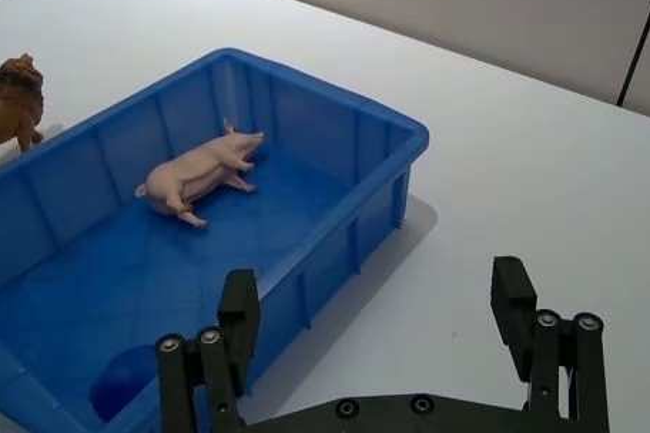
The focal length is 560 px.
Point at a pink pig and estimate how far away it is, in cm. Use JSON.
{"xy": [178, 181], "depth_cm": 35.8}
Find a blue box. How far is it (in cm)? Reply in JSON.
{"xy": [42, 272], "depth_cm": 33.3}
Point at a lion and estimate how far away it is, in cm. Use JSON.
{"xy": [10, 116], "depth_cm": 39.0}
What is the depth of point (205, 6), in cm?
62.0
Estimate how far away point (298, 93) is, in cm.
38.3
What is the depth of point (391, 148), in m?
0.358
